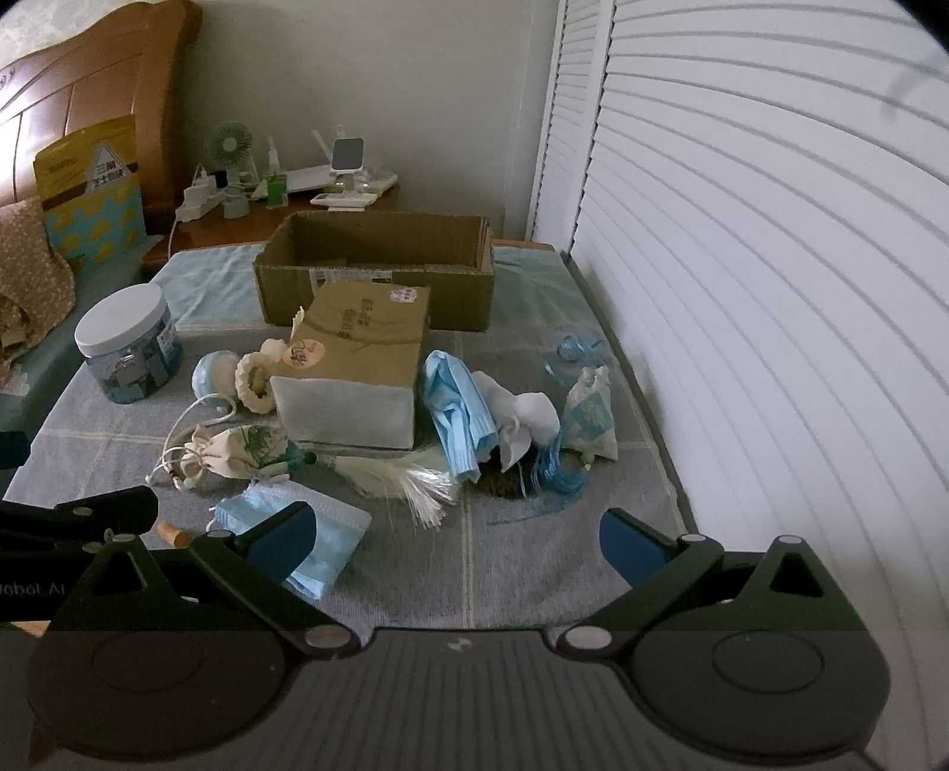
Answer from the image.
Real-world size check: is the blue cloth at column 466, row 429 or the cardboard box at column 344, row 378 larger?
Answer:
The cardboard box
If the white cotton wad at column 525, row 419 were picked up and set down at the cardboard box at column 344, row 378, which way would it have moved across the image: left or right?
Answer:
Left
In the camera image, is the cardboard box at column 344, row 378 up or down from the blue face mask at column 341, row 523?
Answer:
Up
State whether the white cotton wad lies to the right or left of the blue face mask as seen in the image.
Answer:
Right
